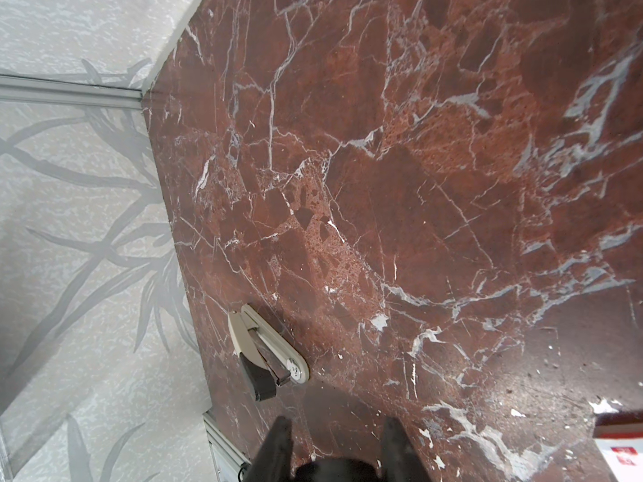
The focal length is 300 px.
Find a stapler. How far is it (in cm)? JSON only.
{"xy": [249, 328], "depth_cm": 44.6}
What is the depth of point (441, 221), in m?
0.220
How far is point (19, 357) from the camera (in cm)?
56.8
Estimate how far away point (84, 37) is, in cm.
47.1
